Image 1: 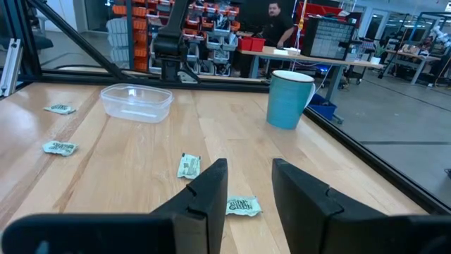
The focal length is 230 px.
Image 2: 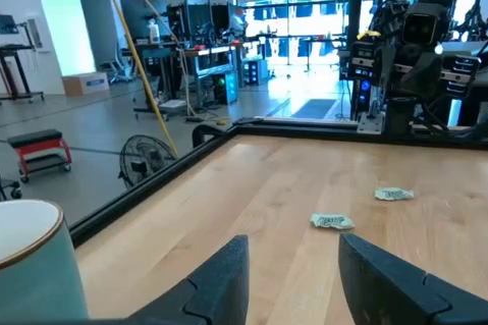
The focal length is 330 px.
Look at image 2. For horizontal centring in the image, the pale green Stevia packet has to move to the left.
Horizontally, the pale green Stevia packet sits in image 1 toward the left.
